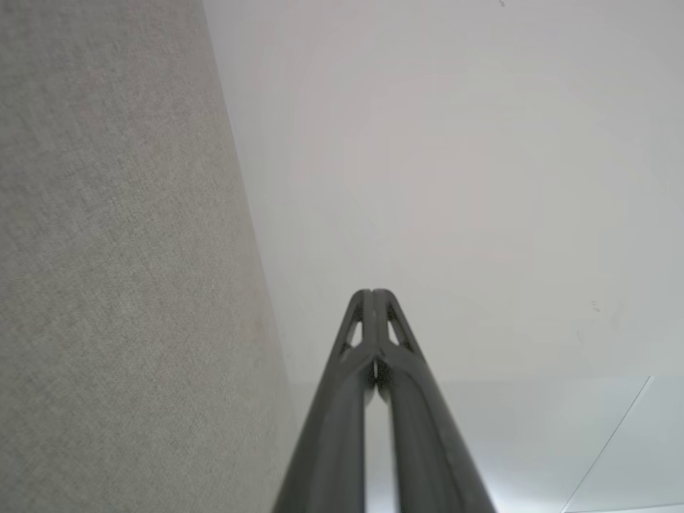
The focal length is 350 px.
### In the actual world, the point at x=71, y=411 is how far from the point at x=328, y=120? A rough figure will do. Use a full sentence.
The direct distance between the point at x=71, y=411 and the point at x=328, y=120 works out to 41 cm.

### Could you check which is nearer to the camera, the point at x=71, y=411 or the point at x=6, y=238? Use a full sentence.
Between the point at x=71, y=411 and the point at x=6, y=238, the one closer to the camera is the point at x=6, y=238.

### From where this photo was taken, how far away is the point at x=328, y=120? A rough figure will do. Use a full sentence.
The picture puts the point at x=328, y=120 at a depth of 47 cm.

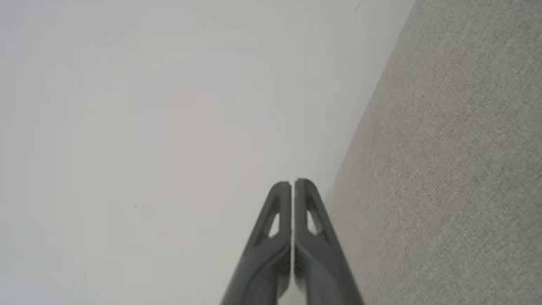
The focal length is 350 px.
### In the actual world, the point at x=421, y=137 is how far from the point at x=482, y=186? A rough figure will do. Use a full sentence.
The direct distance between the point at x=421, y=137 and the point at x=482, y=186 works out to 8 cm.

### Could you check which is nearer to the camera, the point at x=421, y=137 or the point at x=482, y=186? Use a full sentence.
Between the point at x=421, y=137 and the point at x=482, y=186, the one closer to the camera is the point at x=482, y=186.

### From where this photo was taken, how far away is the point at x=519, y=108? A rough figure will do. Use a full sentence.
The picture puts the point at x=519, y=108 at a depth of 17 cm.

